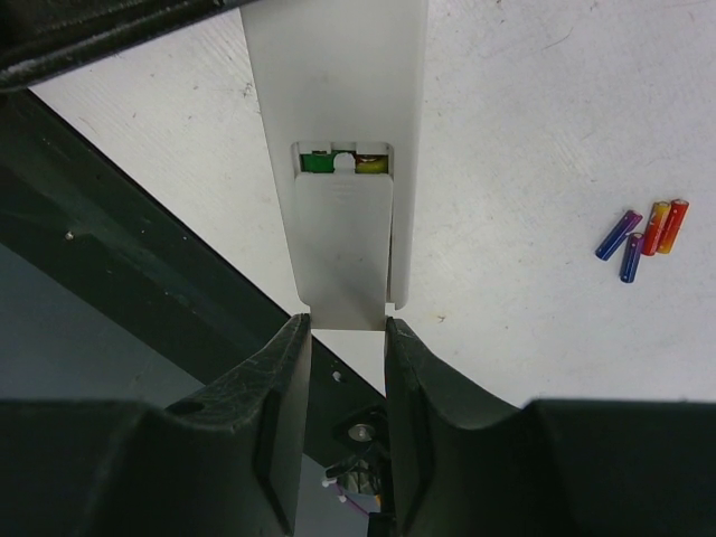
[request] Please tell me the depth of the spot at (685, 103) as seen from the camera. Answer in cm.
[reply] 29.0 centimeters
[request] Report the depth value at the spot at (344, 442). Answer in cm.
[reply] 49.3 centimeters
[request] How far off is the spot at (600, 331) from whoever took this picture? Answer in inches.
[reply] 15.9 inches
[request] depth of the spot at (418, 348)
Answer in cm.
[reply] 10.8 centimeters
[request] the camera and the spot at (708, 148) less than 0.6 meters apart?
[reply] Yes
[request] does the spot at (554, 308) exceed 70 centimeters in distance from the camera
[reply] No
